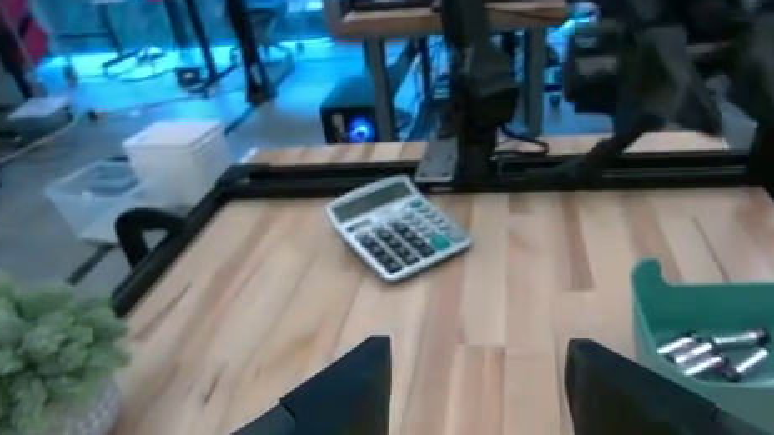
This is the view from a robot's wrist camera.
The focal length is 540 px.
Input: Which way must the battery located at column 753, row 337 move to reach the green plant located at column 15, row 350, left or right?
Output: left
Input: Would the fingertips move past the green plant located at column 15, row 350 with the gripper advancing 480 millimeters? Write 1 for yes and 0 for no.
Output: 1
